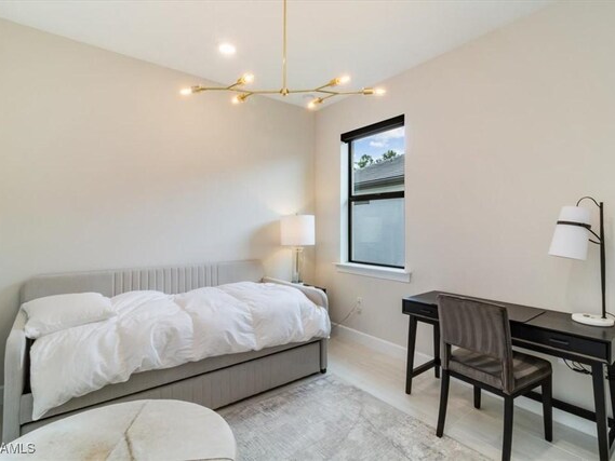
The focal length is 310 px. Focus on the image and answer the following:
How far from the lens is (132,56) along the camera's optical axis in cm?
283

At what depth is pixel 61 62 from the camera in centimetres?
253

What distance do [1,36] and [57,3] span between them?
0.57 metres

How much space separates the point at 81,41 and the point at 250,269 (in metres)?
2.56

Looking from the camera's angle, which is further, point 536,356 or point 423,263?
point 423,263

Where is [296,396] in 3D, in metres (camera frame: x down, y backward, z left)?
(1.28, -2.38, 0.08)

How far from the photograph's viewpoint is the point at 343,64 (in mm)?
2938

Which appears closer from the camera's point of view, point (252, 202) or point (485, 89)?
point (485, 89)

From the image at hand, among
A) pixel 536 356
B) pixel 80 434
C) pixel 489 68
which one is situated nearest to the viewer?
pixel 80 434

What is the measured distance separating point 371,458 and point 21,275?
2820 millimetres

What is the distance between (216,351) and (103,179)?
184cm

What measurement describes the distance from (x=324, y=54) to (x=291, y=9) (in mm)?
646

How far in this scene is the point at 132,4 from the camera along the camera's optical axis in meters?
2.17

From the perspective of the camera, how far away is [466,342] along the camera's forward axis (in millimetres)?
1866

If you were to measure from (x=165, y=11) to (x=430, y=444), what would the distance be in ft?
11.1

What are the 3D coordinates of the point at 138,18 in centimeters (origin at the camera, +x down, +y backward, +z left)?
(-159, -232, 127)

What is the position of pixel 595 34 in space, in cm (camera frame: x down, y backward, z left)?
(-124, -196, -181)

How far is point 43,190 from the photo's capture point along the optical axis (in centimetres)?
247

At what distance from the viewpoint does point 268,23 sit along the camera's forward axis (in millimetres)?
2341

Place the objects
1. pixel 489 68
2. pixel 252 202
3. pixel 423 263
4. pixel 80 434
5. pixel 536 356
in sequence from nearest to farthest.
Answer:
pixel 80 434
pixel 536 356
pixel 489 68
pixel 423 263
pixel 252 202

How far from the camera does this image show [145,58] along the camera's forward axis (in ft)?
9.44

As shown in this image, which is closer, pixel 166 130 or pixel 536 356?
pixel 536 356

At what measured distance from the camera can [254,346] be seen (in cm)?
228
